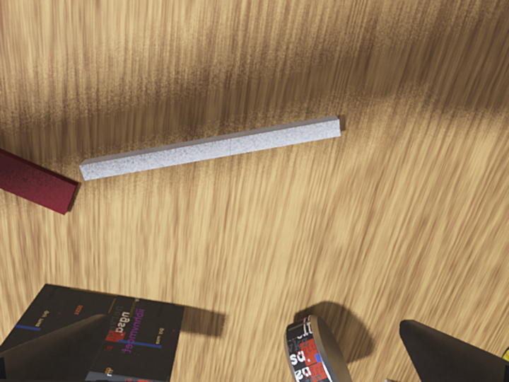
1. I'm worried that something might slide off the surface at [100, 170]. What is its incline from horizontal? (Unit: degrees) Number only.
0
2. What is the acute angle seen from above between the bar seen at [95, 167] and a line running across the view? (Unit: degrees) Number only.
10
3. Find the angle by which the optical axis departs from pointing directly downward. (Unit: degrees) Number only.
25
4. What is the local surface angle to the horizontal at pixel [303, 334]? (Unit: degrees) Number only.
87
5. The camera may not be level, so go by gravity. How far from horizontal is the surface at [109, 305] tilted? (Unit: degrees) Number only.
90
